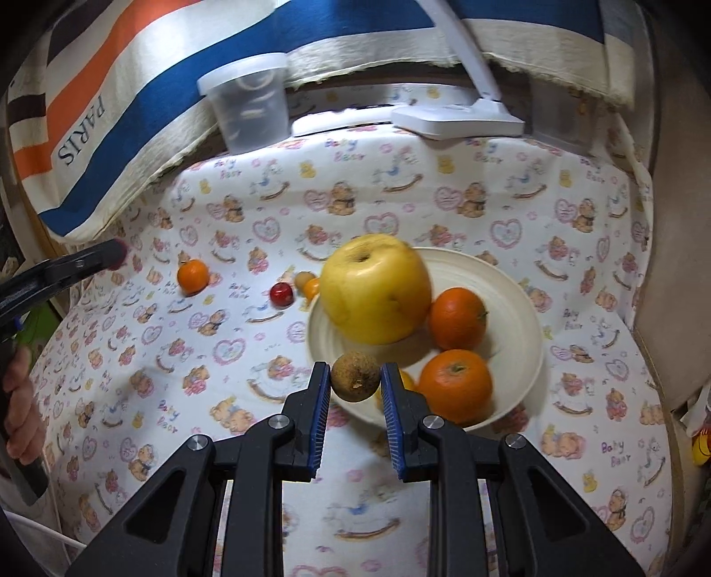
The small red fruit at x=281, y=294 appears at a camera distance of 27cm.
The Euclidean distance from the cream plate at x=511, y=311 to the big yellow apple at x=376, y=289 measures 14cm.
The distance from the camera to the small brown fruit at x=356, y=376 comes out to 11cm.
The distance separating point x=200, y=230 and the small brown fruit at x=356, y=376 is roughly 31cm.
